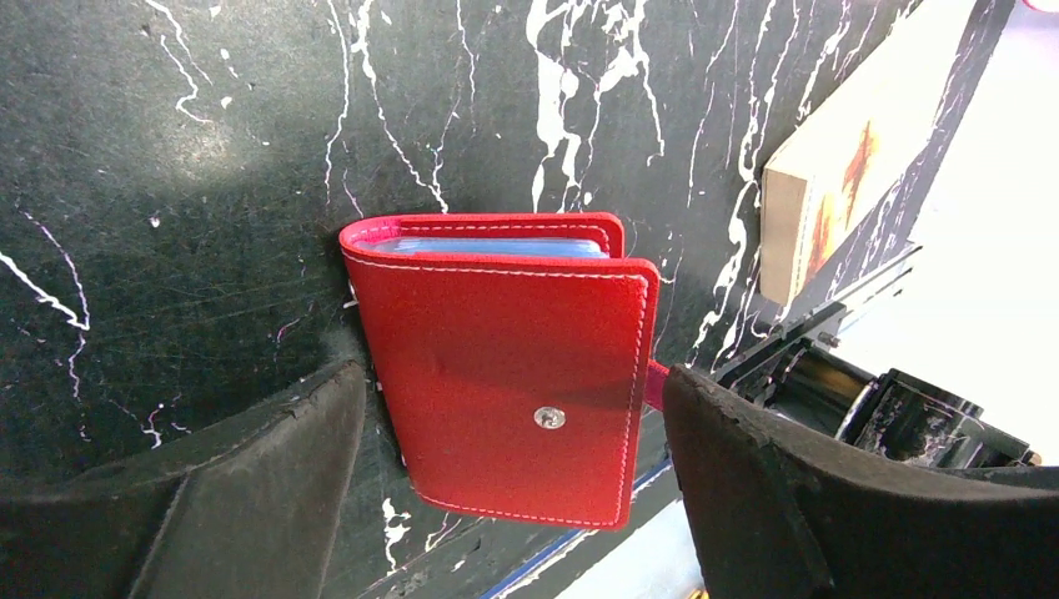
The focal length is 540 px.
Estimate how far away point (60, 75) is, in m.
0.094
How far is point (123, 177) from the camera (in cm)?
10.6
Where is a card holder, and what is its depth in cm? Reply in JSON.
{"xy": [508, 336], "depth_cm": 14.0}
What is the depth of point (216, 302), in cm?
12.8
